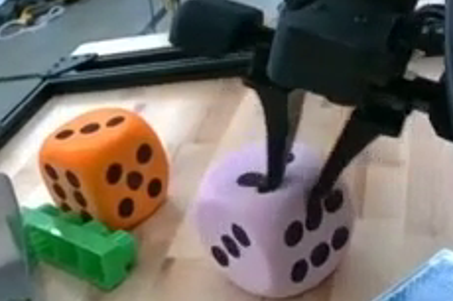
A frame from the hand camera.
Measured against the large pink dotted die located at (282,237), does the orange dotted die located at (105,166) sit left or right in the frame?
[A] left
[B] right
[A]
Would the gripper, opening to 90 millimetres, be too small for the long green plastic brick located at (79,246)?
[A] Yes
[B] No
[B]
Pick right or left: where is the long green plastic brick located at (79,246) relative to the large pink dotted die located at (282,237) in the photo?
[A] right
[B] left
[B]
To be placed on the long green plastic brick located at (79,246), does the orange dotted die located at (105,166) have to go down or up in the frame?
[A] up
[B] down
[B]
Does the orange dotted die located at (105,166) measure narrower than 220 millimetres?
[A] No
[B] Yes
[B]
